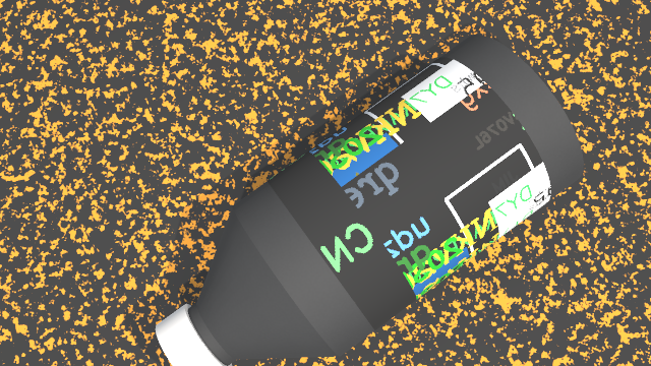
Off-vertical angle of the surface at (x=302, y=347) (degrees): 31
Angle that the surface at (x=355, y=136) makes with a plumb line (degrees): 41
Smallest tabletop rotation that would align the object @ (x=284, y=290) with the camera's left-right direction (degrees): 36
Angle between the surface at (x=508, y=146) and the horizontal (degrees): 13
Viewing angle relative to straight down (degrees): 7
